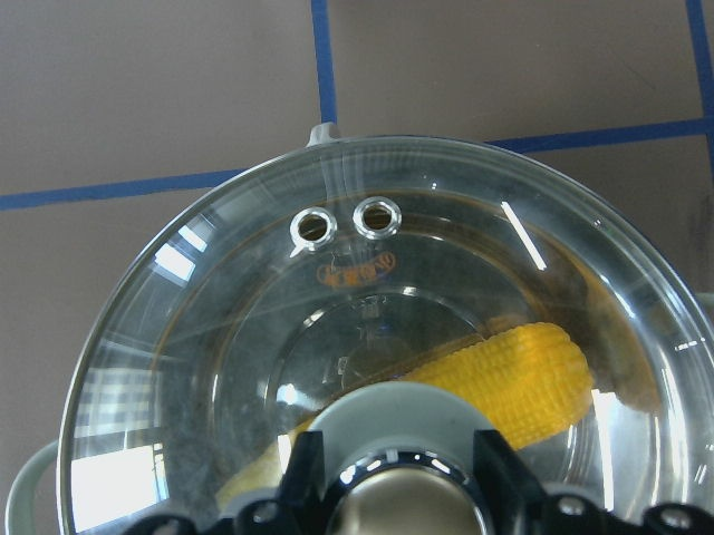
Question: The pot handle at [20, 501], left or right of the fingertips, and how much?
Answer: Left: 0.146 m.

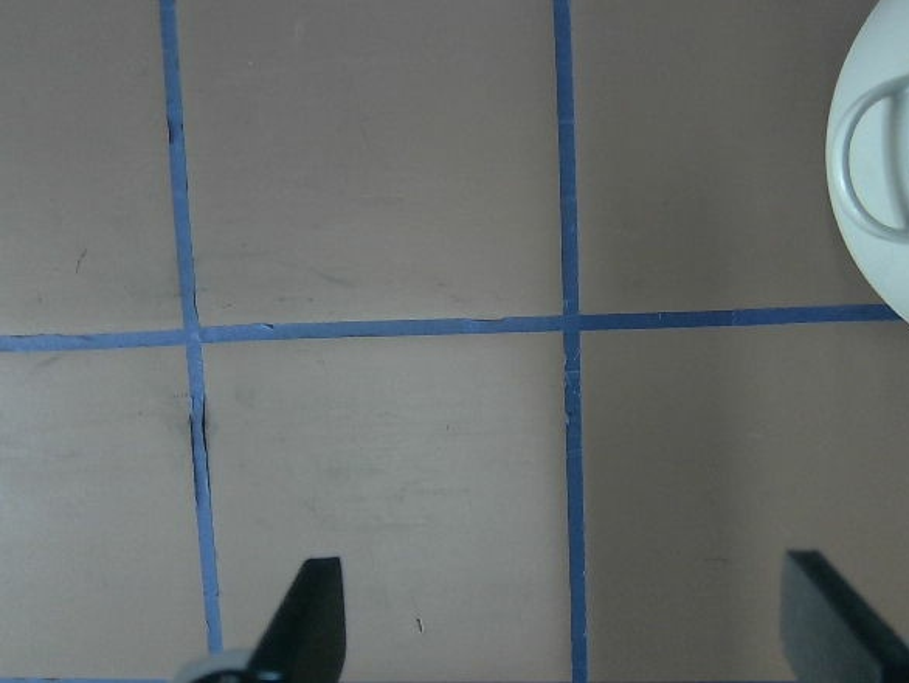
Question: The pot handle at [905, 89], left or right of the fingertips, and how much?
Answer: Right: 0.160 m.

